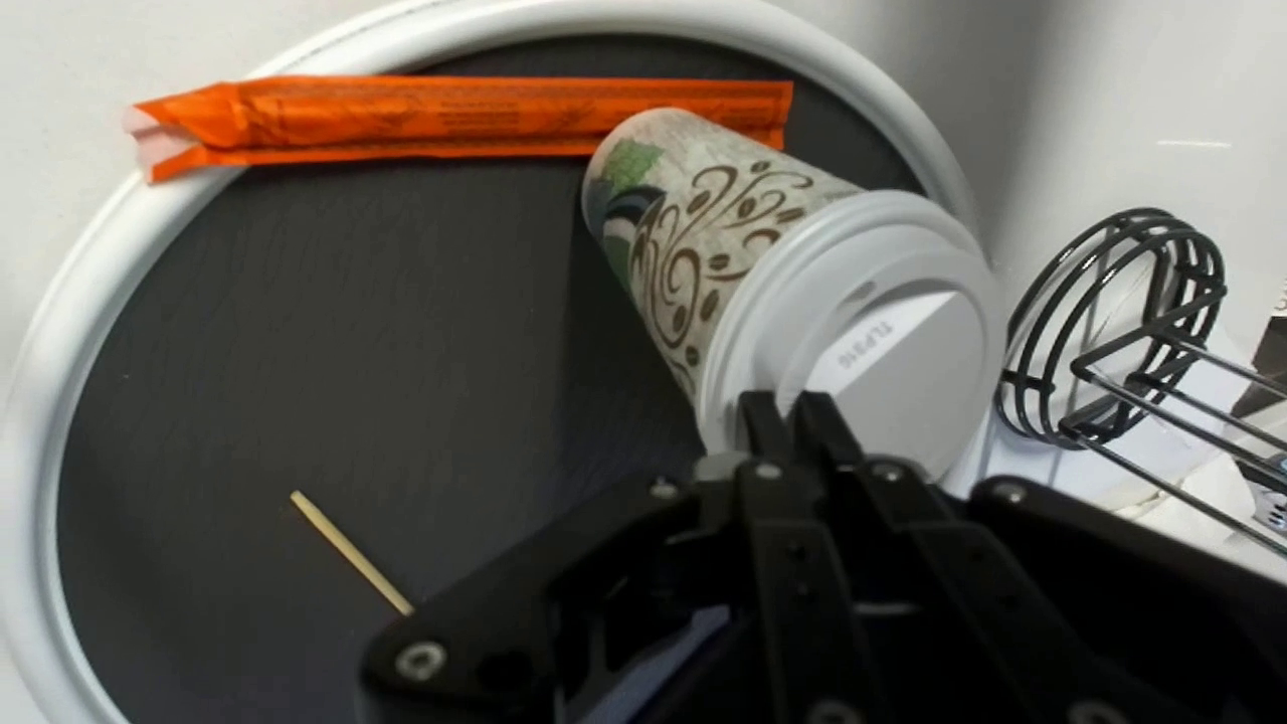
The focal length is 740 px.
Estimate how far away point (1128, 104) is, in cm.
39.2
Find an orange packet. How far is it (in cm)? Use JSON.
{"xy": [462, 116], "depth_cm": 23.3}
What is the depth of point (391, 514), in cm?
30.5
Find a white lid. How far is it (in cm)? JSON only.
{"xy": [914, 362], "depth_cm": 17.5}
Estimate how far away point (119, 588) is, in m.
0.270
